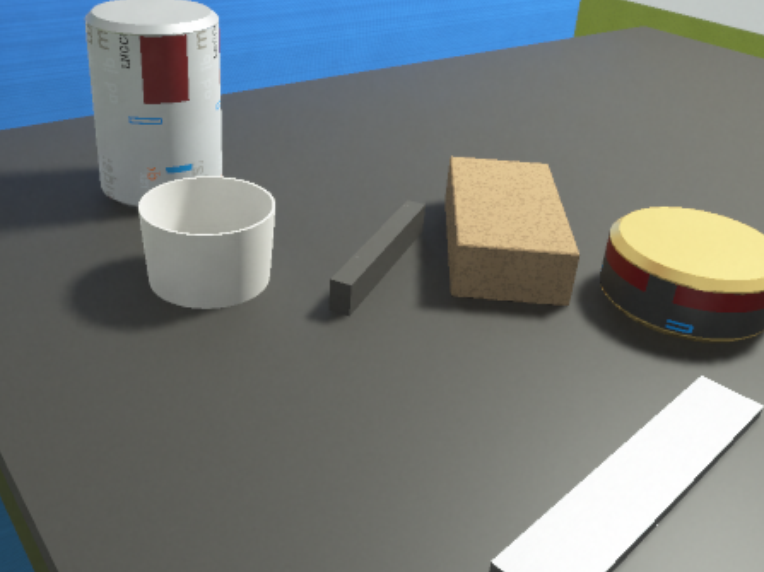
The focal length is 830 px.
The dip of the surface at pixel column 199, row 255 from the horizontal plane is 87°.
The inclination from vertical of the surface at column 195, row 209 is 3°.
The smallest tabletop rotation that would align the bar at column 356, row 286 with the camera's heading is 20°.
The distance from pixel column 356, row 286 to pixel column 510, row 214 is 99 millimeters.
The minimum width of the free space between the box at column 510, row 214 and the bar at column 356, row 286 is 14 millimeters.
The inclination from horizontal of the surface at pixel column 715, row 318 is 90°.
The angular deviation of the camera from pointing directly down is 59°.
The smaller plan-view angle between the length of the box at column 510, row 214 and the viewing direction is 0°.
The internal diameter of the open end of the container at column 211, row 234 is 64 millimeters.
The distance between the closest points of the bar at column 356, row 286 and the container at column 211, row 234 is 36 millimeters.
